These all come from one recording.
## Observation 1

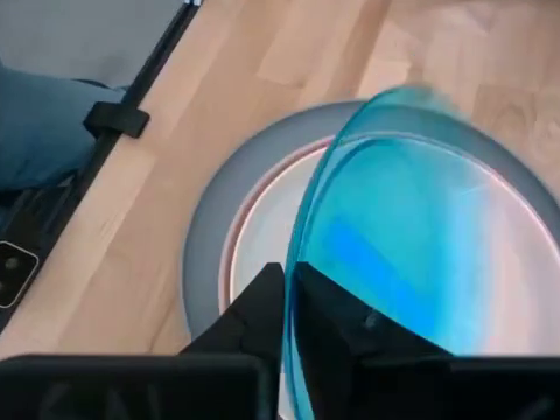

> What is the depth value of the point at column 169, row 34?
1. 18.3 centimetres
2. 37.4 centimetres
2. 37.4 centimetres
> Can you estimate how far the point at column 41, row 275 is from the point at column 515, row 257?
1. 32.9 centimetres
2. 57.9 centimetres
1. 32.9 centimetres
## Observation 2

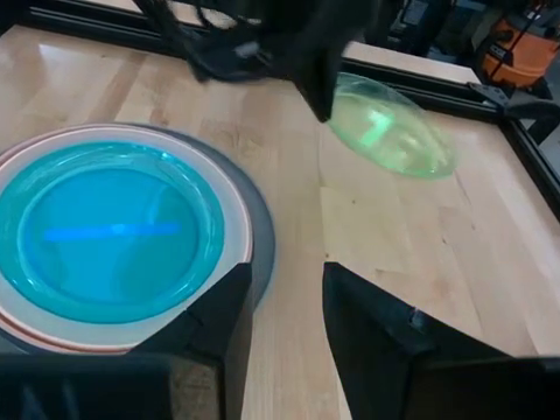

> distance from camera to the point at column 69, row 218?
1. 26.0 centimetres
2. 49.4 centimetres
1. 26.0 centimetres
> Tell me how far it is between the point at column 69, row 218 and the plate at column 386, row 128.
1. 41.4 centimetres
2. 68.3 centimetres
1. 41.4 centimetres
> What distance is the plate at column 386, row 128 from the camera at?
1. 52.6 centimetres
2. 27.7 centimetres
1. 52.6 centimetres
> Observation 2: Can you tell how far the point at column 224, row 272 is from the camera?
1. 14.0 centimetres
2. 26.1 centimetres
2. 26.1 centimetres
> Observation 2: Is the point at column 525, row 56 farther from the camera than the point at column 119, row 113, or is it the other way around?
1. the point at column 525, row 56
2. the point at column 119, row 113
1. the point at column 525, row 56
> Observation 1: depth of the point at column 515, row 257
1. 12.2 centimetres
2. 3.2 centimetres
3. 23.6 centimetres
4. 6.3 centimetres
3. 23.6 centimetres
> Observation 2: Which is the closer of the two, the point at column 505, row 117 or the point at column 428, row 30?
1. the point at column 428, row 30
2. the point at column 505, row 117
2. the point at column 505, row 117
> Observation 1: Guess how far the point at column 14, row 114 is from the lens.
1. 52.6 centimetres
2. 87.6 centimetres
1. 52.6 centimetres
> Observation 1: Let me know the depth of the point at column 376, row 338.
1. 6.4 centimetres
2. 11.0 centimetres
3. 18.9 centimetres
1. 6.4 centimetres
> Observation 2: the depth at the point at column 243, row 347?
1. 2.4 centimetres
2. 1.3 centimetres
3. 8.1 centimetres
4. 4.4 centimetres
3. 8.1 centimetres
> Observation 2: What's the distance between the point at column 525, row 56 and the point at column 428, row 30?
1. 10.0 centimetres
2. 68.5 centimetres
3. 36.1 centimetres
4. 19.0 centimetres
2. 68.5 centimetres
